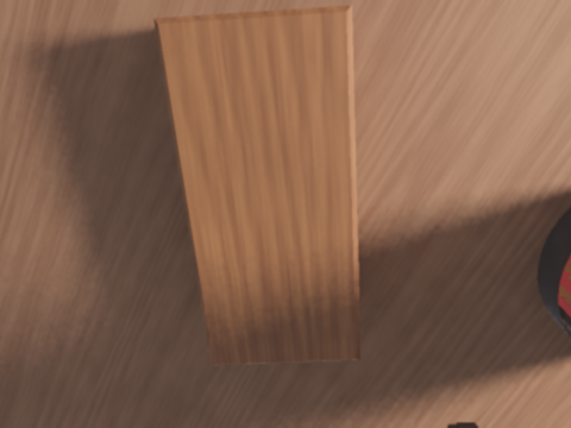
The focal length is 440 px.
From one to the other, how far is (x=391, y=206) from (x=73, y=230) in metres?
0.111

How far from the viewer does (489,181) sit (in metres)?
0.143

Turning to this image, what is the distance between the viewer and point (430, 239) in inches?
5.96

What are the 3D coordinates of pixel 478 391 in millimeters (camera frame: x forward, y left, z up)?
(172, -77, -71)

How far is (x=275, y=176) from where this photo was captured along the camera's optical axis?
0.120 m

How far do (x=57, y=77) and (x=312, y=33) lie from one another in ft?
0.276

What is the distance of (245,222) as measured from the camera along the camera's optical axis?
12.5 centimetres

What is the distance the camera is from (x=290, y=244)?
127mm

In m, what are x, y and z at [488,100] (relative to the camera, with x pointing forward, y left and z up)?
(0.134, -0.063, 0.035)

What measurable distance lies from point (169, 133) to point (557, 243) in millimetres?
132

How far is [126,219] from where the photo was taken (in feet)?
0.514

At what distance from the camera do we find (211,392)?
18.1 centimetres

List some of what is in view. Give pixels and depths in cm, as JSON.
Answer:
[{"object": "block", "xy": [268, 178], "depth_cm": 12.0}]

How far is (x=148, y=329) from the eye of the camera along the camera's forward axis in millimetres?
172

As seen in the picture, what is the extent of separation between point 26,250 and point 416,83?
0.145 m
